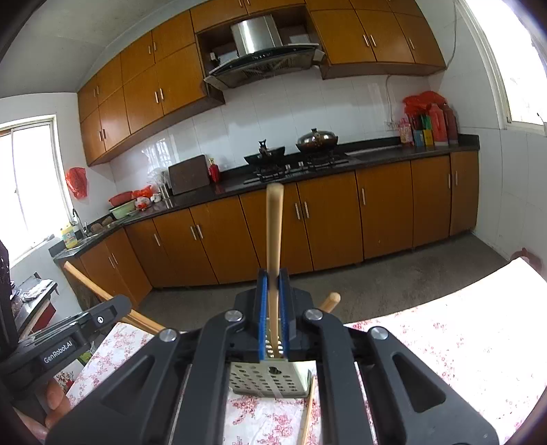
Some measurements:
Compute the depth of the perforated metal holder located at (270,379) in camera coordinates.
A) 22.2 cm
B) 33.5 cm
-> A
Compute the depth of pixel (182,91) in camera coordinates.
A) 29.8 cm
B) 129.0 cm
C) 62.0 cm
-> B
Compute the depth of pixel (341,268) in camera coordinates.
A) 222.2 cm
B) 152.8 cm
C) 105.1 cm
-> B
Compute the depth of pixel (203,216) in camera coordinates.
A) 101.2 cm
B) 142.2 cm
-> B
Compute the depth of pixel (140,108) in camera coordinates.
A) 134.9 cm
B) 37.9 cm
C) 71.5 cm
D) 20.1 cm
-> A
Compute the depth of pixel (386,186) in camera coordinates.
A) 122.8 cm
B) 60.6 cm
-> A
